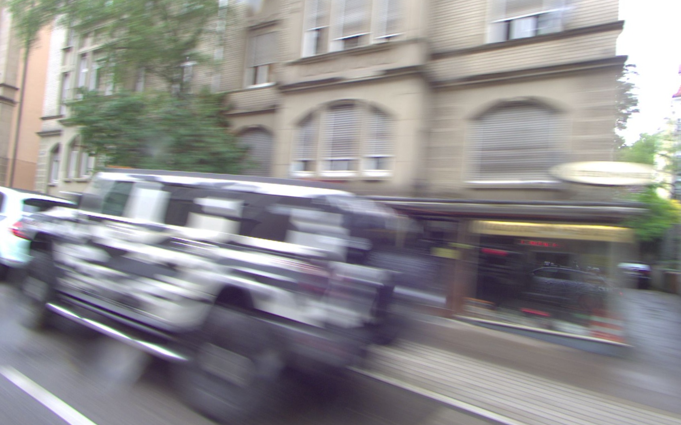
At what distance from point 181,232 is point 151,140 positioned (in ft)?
20.9

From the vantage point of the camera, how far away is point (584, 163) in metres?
8.59

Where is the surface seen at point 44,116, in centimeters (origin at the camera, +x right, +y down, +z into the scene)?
(-1550, -485, 2154)

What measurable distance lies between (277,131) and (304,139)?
2.80 feet

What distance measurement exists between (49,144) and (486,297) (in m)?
22.4

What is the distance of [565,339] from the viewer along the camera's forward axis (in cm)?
713

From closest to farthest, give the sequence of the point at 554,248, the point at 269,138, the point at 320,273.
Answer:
the point at 320,273 → the point at 554,248 → the point at 269,138

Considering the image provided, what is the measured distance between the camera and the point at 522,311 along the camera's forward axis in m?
8.61

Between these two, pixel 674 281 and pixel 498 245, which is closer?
pixel 498 245

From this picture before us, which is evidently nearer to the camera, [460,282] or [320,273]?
[320,273]

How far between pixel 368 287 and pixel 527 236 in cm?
549

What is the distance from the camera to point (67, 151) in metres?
18.1

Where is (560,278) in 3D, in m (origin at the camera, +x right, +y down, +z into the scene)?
(4.61, 1.33, 8.23)

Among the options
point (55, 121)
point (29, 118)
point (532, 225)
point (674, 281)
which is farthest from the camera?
point (29, 118)

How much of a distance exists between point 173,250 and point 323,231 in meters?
1.50

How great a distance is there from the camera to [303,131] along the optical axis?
11642mm

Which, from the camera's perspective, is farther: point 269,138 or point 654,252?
point 654,252

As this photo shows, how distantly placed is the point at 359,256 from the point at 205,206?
1.43 m

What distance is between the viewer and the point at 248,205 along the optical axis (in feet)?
10.9

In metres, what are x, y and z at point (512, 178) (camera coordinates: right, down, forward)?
(4.12, -0.79, 9.49)

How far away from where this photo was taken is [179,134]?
9.16 meters

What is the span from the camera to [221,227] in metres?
3.44

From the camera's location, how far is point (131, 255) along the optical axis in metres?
3.88
